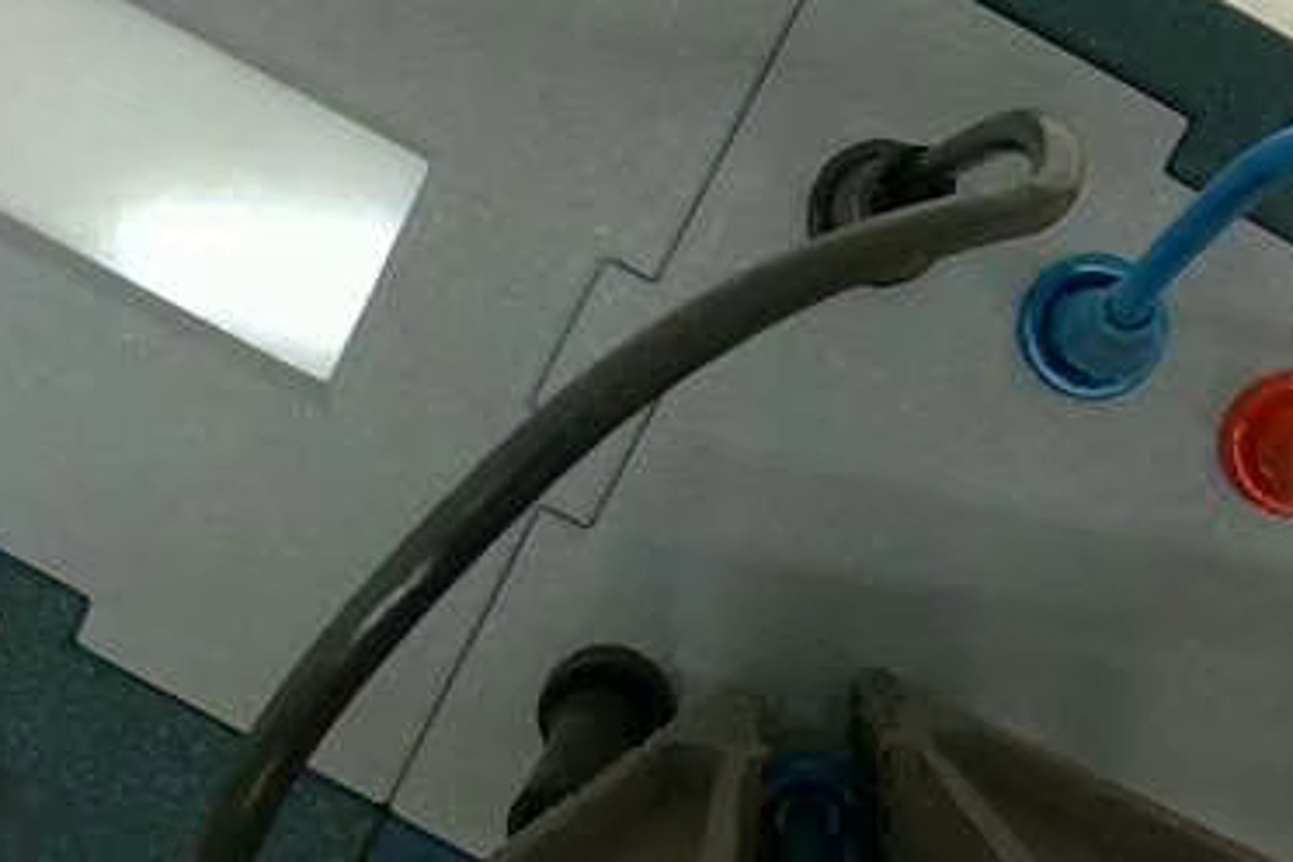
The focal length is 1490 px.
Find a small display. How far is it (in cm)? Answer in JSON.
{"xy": [161, 158], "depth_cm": 14.4}
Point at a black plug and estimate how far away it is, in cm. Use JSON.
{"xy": [599, 693], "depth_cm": 14.2}
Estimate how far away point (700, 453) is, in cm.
14.5
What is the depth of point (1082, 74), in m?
0.136
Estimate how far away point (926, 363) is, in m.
0.141
